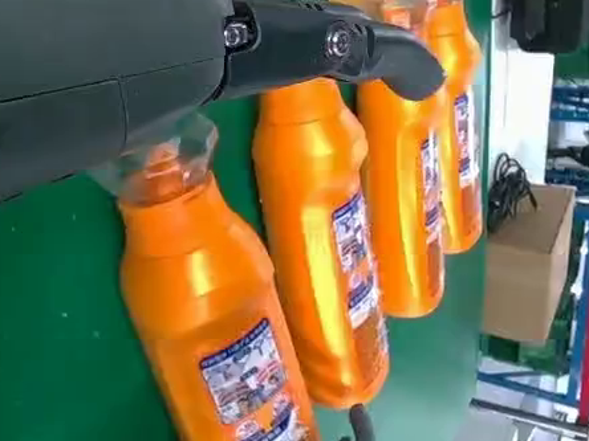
What is the depth value of pixel (155, 286)? Report lengths in inches. -> about 11 in
What is the depth value of pixel (242, 405)? Report lengths in inches. -> about 13 in
What is the depth value of pixel (210, 370)? Report lengths in inches. -> about 12 in
What is the depth value of pixel (154, 341)? Report lengths in inches. -> about 12 in
What is the depth value of pixel (255, 123)? Report lengths in inches. -> about 15 in
What is the depth value of pixel (179, 280)? Report lengths in inches. -> about 11 in
